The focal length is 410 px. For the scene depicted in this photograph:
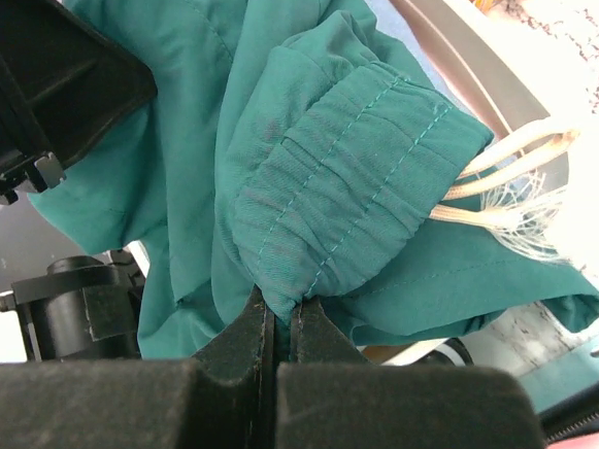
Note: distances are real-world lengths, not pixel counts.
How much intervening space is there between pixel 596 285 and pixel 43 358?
355mm

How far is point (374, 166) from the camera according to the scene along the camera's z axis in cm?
11.2

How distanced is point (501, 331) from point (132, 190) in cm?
25.2

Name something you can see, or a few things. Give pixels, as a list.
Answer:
- cream drawstrings (513, 167)

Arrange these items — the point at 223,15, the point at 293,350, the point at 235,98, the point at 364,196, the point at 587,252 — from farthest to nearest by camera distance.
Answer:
the point at 587,252 → the point at 223,15 → the point at 235,98 → the point at 364,196 → the point at 293,350

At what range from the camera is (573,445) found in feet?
0.685

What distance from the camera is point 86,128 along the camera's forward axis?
153 millimetres

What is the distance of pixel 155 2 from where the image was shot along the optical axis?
0.526 feet

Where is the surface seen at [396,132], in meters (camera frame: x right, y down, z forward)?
(0.027, -0.026, 0.113)

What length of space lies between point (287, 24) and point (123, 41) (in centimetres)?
6.8

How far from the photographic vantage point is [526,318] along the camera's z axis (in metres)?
0.271

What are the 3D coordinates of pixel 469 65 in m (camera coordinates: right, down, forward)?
(0.108, -0.101, 0.256)

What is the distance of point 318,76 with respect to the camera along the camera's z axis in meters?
0.120

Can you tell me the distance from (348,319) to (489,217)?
5.9cm

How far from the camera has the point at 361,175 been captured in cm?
11.2

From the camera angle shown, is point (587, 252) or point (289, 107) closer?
point (289, 107)

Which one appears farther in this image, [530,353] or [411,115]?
[530,353]

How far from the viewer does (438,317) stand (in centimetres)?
14.0
